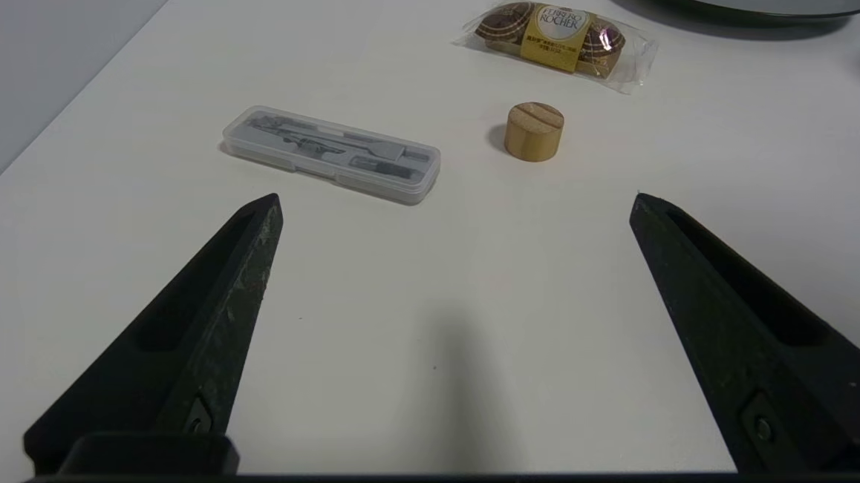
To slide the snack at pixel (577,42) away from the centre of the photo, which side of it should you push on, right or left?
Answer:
left
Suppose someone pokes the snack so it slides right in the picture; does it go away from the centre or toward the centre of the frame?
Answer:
away from the centre
